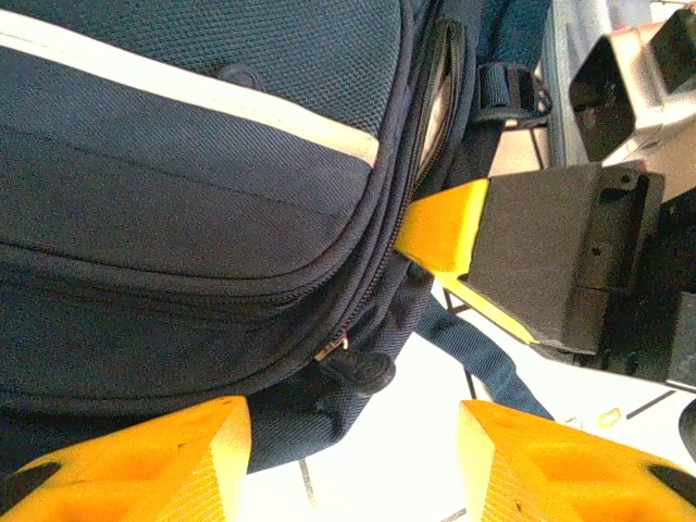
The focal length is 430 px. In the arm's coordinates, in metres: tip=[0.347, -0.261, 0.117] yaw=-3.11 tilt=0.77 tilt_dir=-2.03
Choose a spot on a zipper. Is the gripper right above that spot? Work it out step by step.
Zipper: pixel (342, 367)
Going straight down, the gripper lands at: (283, 396)
Gap right in the picture ~ 0.014 m
Gap up in the picture ~ 0.010 m
Picture right, in the arm's axes = (cos(yaw), sin(yaw)) = (cos(-3.11), sin(-3.11)) = (-1.000, -0.032)
Picture up, in the arm's axes = (-sin(yaw), cos(yaw)) = (0.032, -1.000)
Move = gap right * picture right + gap up * picture up = 0.014 * (-1.000, -0.032) + 0.010 * (0.032, -1.000) = (-0.014, -0.010) m
New position = tip + move = (0.347, -0.261) + (-0.014, -0.010) = (0.333, -0.271) m
Distance to move = sqrt((-0.014)**2 + (-0.010)**2) = 0.017 m
Lined up (within 0.02 m)? 0.017 < 0.02, so yes
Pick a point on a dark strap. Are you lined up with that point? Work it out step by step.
Dark strap: pixel (458, 337)
Going straight down, the gripper lands at: (283, 396)
Gap right in the picture ~ 0.109 m
Gap up in the picture ~ 0.022 m
Picture right, in the arm's axes = (cos(yaw), sin(yaw)) = (cos(-3.11), sin(-3.11)) = (-1.000, -0.032)
Picture up, in the arm's axes = (-sin(yaw), cos(yaw)) = (0.032, -1.000)
Move = gap right * picture right + gap up * picture up = 0.109 * (-1.000, -0.032) + 0.022 * (0.032, -1.000) = (-0.108, -0.025) m
New position = tip + move = (0.347, -0.261) + (-0.108, -0.025) = (0.239, -0.286) m
Distance to move = sqrt((-0.108)**2 + (-0.025)**2) = 0.111 m
Lined up (within 0.02 m)? 0.111 >= 0.02, so no
